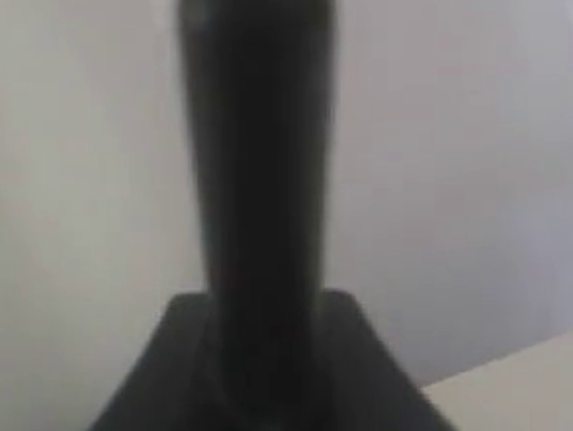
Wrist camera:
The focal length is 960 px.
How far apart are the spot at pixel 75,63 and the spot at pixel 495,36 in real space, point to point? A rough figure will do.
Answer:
Close to 26 centimeters.
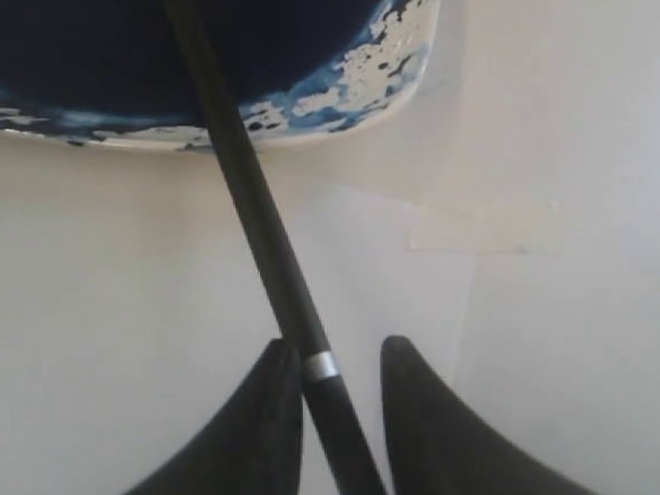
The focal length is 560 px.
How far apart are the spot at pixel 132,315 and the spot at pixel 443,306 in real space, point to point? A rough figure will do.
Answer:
Close to 10 centimeters.
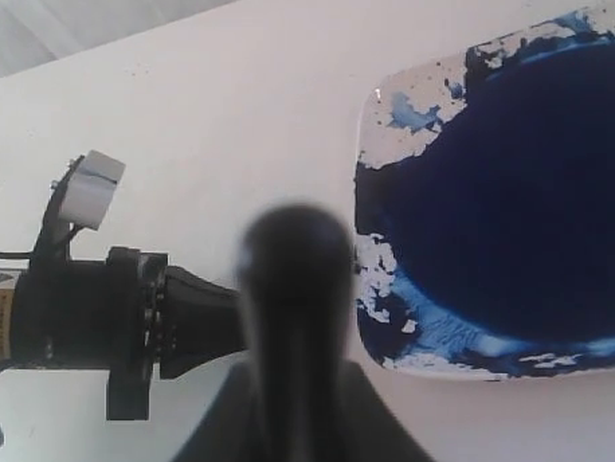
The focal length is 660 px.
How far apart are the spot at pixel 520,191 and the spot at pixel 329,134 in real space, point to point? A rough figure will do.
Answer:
Close to 17 centimeters.
